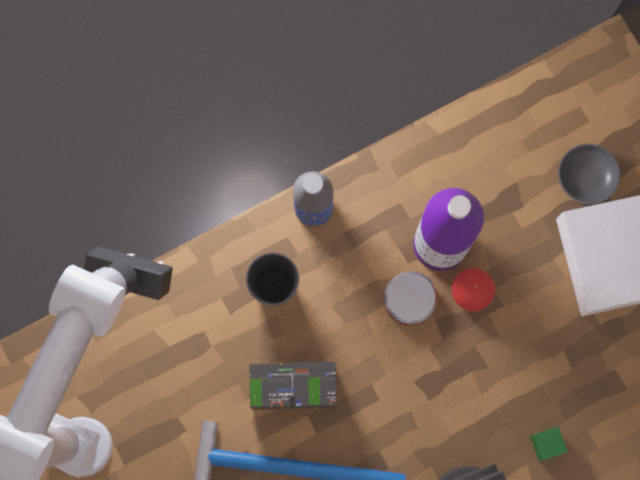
Prompt: Please report the distance between the lens and the bottle @ (448,229). Answer in m. Just the number.
Response: 1.86

Prompt: Estimate the true distance between the block @ (548,443) and the cup @ (272,279). Answer in m. Just the number.
Response: 0.51

Prompt: is the block @ (548,443) closer than 3.2 meters to the camera
Response: yes

Prompt: How far from pixel (420,317) is the bowl @ (589,174)? Answer in m. Just the number.
Response: 0.38

Prompt: What's the z-distance of the bowl @ (589,174) from the camera? Answer in m. Just the number.
Response: 2.14

Prompt: What's the depth of pixel (213,461) in this frame? Answer in m. Just the number.
Response: 2.04

Prompt: For the cup @ (272,279) and pixel (107,62), which is farther from the camera?
Response: pixel (107,62)

